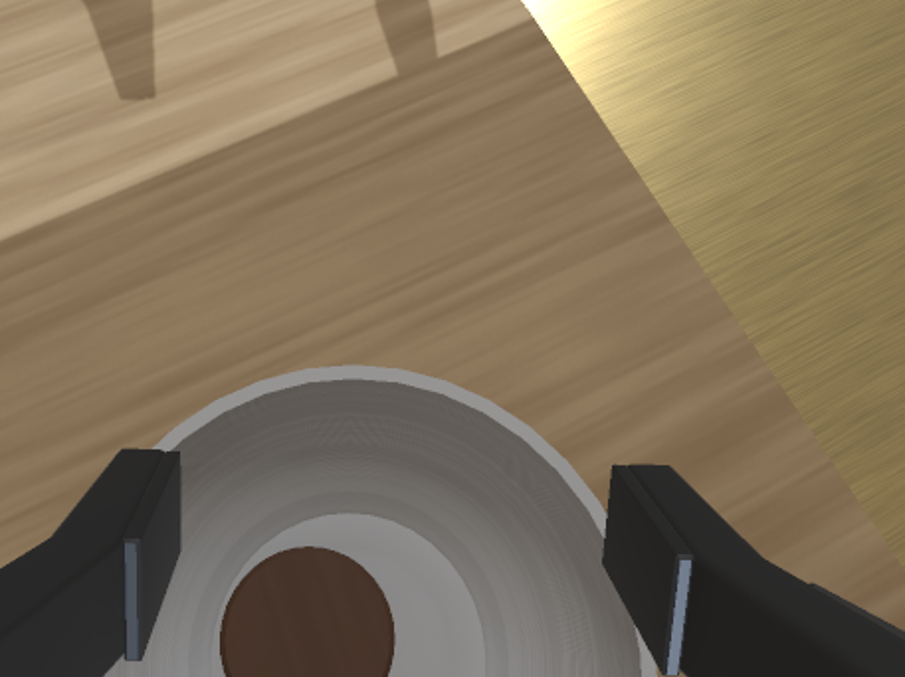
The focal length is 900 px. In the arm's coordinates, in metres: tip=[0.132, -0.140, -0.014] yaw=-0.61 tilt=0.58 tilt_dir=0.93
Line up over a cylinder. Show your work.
Cylinder: pixel (307, 640)
Where the gripper would land: (366, 545)
Error right in the picture: about -0.013 m
Error up in the picture: about -0.021 m
Picture right, in the arm's axes = (cos(yaw), sin(yaw)) = (cos(-0.61), sin(-0.61)) = (0.820, -0.573)
Picture up, in the arm's axes = (-sin(yaw), cos(yaw)) = (0.573, 0.820)
Move = error right * picture right + error up * picture up = -0.013 * (0.820, -0.573) + (-0.021) * (0.573, 0.820) = (-0.023, -0.010) m
New position = tip + move = (0.132, -0.140) + (-0.023, -0.010) = (0.109, -0.150) m
Length of the move = sqrt((-0.023)^2 + (-0.010)^2) = 0.025 m
Lined up before the move (within 0.02 m)? 0.025 >= 0.02, so no
